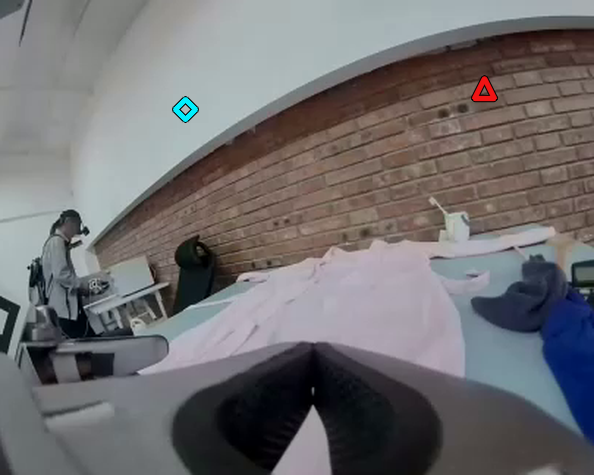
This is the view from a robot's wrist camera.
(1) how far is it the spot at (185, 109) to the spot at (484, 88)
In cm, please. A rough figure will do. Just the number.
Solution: 133
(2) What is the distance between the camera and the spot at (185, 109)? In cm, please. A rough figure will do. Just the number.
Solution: 101
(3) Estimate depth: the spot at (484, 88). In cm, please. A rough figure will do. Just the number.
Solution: 52
